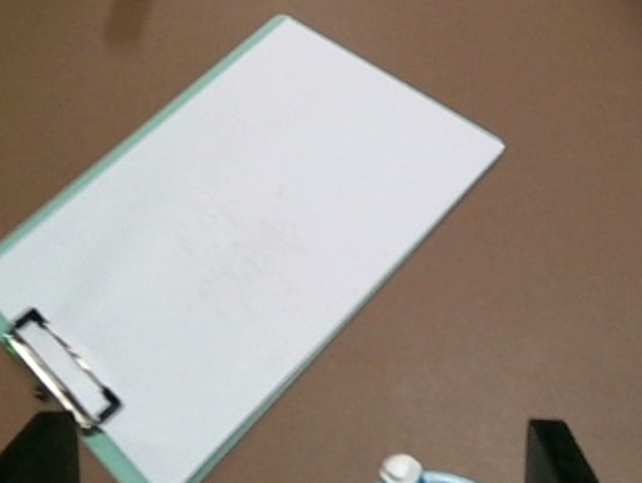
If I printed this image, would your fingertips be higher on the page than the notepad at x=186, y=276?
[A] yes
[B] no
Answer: B
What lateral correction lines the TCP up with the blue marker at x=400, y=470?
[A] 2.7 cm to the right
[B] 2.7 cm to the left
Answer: A
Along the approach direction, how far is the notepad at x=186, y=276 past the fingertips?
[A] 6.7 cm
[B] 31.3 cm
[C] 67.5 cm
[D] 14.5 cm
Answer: B
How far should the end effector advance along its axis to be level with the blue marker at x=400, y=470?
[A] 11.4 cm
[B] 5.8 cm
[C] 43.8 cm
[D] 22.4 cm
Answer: A
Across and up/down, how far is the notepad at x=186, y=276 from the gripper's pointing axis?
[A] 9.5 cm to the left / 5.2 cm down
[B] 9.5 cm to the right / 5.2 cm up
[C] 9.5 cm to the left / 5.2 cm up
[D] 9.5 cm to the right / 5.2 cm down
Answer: A
